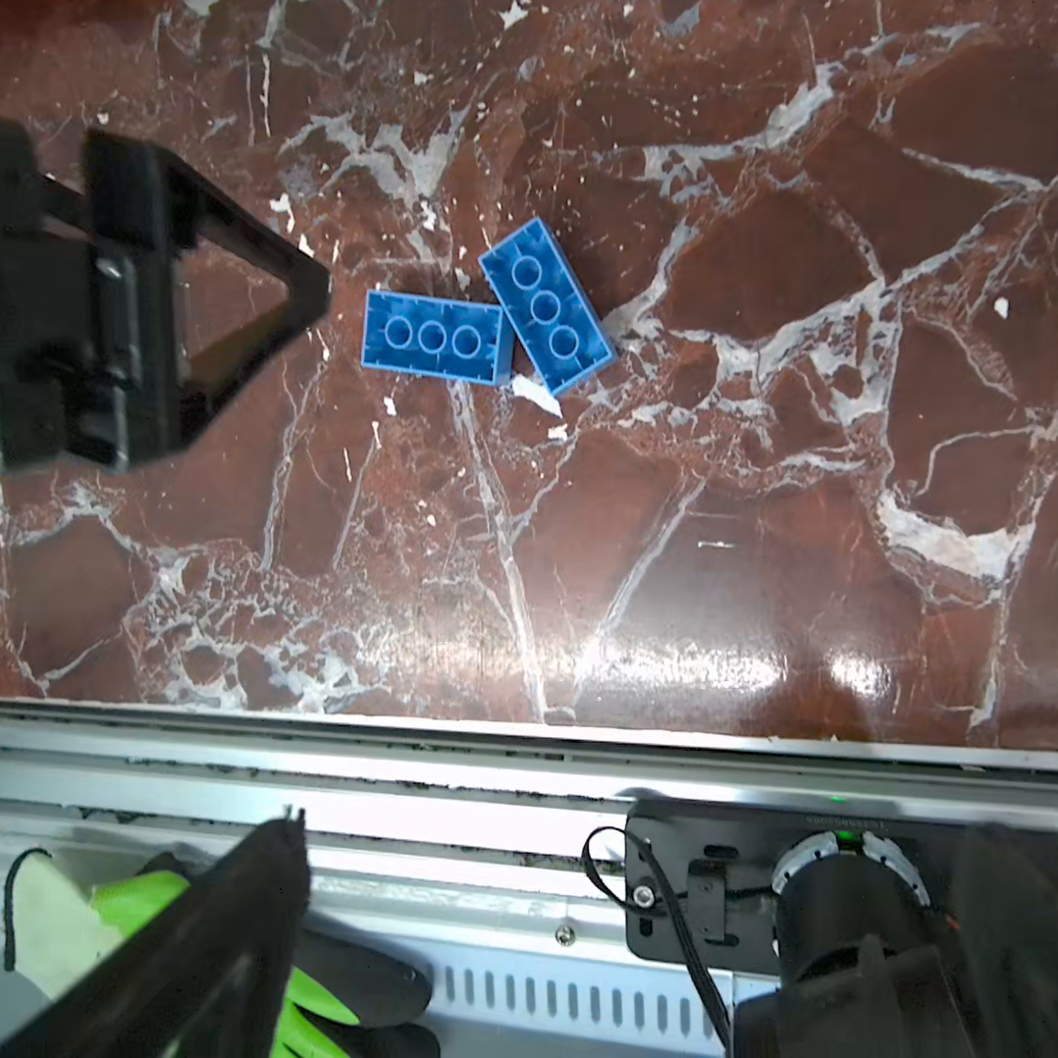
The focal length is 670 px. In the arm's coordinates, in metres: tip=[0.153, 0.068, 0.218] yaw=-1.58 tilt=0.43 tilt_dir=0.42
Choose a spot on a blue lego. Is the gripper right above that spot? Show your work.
Blue lego: at (525, 266)
Going straight down, the gripper lands at: (701, 552)
Gap right in the picture ≈ -0.075 m
Gap up in the picture ≈ 0.118 m
Picture right, in the arm's axes = (cos(yaw), sin(yaw)) = (cos(-1.58), sin(-1.58)) = (-0.009, -1.000)
Picture up, in the arm's axes = (-sin(yaw), cos(yaw)) = (1.000, -0.009)
Move = gap right × picture right + gap up × picture up = -0.075 × (-0.009, -1.000) + 0.118 × (1.000, -0.009) = (0.119, 0.074) m
Target = tip + move = (0.153, 0.068) + (0.119, 0.074) = (0.272, 0.142) m
Length of the move = √(0.119² + 0.074²) = 0.140 m
Lined up (within 0.02 m)? 0.140 ≥ 0.02, so no
